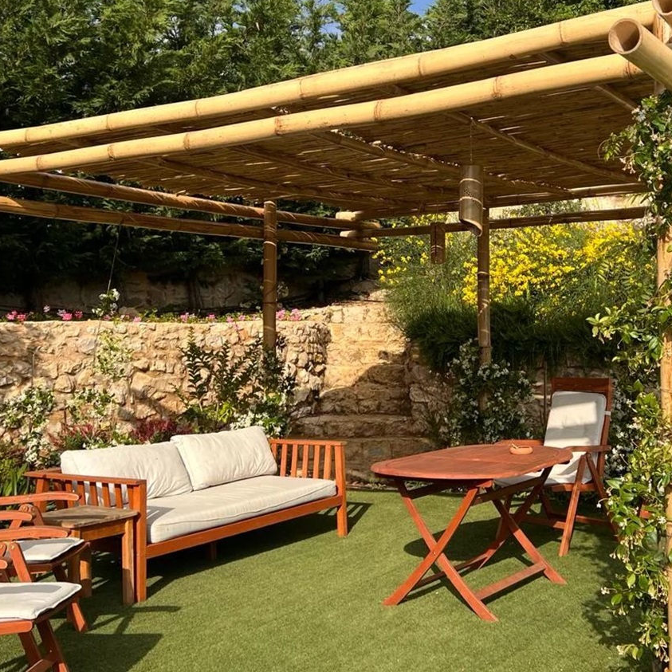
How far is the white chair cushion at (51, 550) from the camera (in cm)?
397.3
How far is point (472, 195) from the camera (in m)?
4.535
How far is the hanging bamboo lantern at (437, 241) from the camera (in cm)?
752.0
